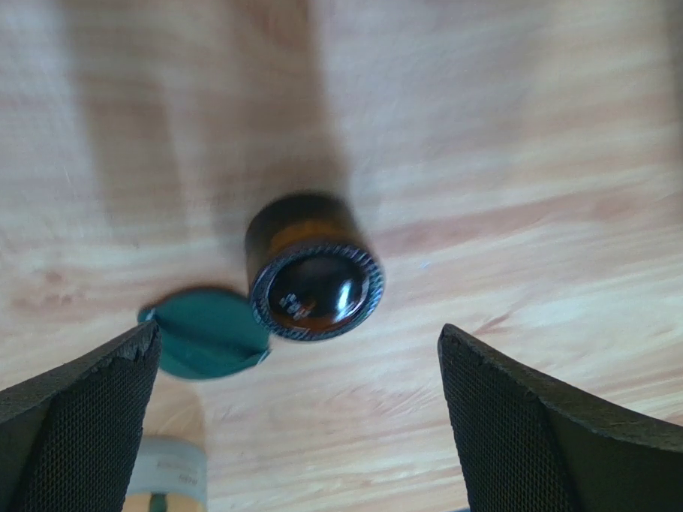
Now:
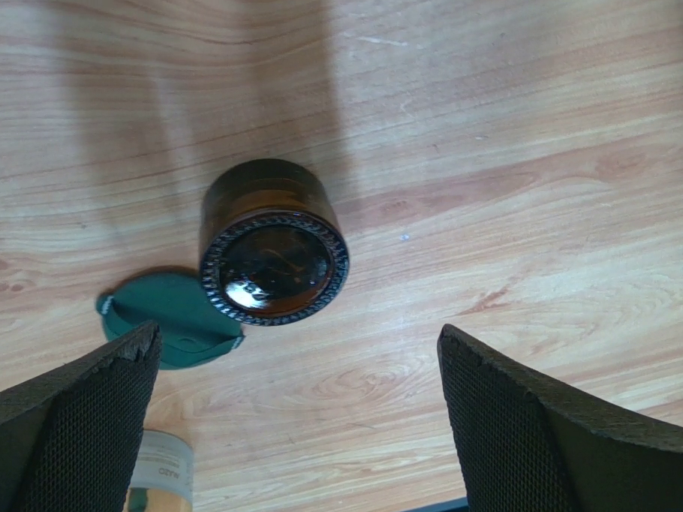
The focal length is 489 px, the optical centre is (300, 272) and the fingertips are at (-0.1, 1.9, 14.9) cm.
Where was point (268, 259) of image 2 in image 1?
[313, 281]
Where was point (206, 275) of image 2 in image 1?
[257, 294]
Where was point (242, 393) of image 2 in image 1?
[260, 405]
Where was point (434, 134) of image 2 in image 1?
[453, 176]
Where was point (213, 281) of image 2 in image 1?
[263, 299]
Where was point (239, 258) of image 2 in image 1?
[287, 280]
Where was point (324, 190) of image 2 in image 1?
[357, 221]
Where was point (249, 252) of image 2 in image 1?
[297, 275]
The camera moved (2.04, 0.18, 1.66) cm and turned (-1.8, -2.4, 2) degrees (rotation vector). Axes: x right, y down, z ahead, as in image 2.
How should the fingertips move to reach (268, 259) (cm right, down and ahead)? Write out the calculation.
In image 1: (313, 281)
Lens distortion: small
Corrected for the turn = (313, 281) rotated by (1.8, 2.4, -2) degrees = (334, 265)
Parallax in x = 334 - 268 = 66 px
Pixels from centre = 334 - 300 = 34 px
Depth = (focal length × move right - pixels from centre × move ahead) / parallax = (489 × 2.04 - 34 × 1.66) / 66 = (997.56 - 56.44) / 66 = 941.12 / 66 = 14.3 cm
Right of the camera = (x - centre x) × depth / focal length = (268 - 300) × 14.3 / 489 = -0.9 cm
Down from the camera = (y - centre y) × depth / focal length = (259 - 272) × 14.3 / 489 = -0.4 cm
Offset = (right, down, depth) - fingertips = (-0.9, -0.4, 14.3) - (-0.1, 1.9, 14.9) = (-0.8, -2.3, -0.6) cm
Between the fingers? no
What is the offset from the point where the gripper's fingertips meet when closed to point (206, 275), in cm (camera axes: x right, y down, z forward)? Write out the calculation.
In image 1: (257, 294)
Lens distortion: small
Corrected for the turn = (257, 294) rotated by (1.8, 2.4, -2) degrees = (278, 280)
Parallax in x = 278 - 206 = 72 px
Pixels from centre = 278 - 300 = -22 px
Depth = (focal length × move right - pixels from centre × move ahead) / parallax = (489 × 2.04 - (-22) × 1.66) / 72 = (997.56 - (-36.52)) / 72 = 1034.08 / 72 = 14.4 cm
Right of the camera = (x - centre x) × depth / focal length = (206 - 300) × 14.4 / 489 = -2.8 cm
Down from the camera = (y - centre y) × depth / focal length = (275 - 272) × 14.4 / 489 = 0.1 cm
Offset = (right, down, depth) - fingertips = (-2.8, 0.1, 14.4) - (-0.1, 1.9, 14.9) = (-2.7, -1.8, -0.5) cm
Between the fingers? maybe
